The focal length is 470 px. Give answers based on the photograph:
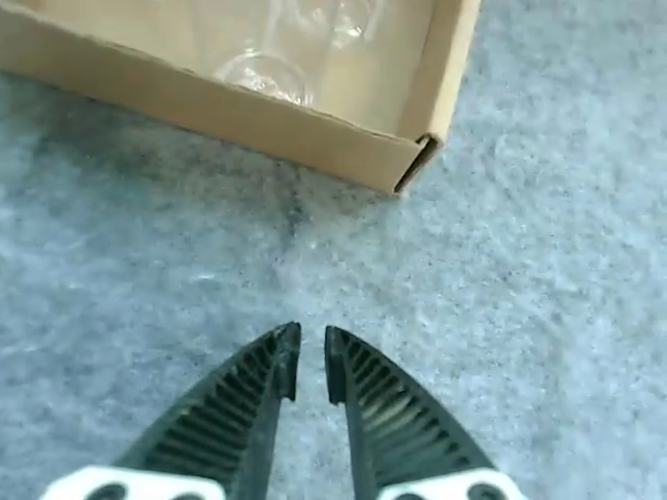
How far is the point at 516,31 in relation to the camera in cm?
20.3

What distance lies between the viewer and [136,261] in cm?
14.5

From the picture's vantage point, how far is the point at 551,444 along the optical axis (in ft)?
0.503

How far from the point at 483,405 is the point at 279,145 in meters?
0.108

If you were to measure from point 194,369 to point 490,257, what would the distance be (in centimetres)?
10.6

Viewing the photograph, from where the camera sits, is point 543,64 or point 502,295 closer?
point 502,295

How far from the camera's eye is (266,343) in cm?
11.1

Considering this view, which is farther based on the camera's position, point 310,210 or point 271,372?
point 310,210

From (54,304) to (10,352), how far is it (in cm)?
1.7

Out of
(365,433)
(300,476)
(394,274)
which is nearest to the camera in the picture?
(365,433)

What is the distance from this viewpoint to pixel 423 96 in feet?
0.504

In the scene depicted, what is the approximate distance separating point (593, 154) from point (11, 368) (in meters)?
0.214

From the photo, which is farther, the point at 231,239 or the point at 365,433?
the point at 231,239

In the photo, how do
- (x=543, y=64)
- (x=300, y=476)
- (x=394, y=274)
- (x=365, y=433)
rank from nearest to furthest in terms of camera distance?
(x=365, y=433)
(x=300, y=476)
(x=394, y=274)
(x=543, y=64)

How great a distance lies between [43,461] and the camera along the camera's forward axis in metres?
0.125

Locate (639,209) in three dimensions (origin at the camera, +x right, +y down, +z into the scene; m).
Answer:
(0.116, -0.016, 0.186)

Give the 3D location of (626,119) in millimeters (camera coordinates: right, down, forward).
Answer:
(119, -56, 199)

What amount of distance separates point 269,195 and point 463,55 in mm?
75

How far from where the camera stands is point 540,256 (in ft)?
0.563

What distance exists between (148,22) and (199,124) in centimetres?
4.8

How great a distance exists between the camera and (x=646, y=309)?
174 millimetres

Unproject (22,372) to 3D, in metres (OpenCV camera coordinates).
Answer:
(-0.090, 0.034, 0.131)

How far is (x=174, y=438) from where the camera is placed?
0.079m
